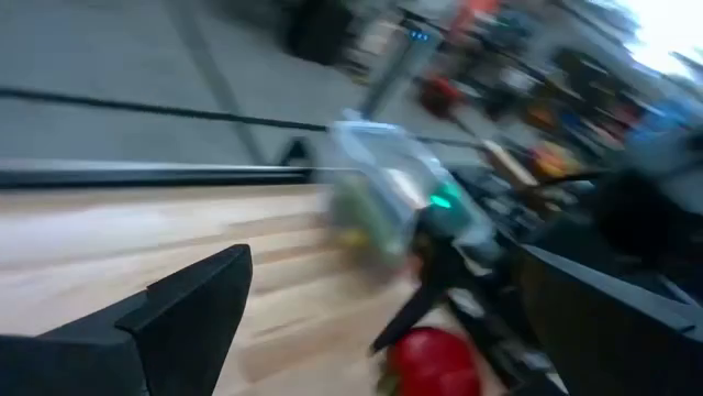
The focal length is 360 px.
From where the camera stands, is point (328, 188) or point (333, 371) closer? point (333, 371)
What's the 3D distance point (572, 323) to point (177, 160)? 186.9 centimetres
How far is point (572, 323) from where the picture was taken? 8.2 centimetres
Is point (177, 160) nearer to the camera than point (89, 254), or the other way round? point (89, 254)
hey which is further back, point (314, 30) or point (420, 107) point (420, 107)
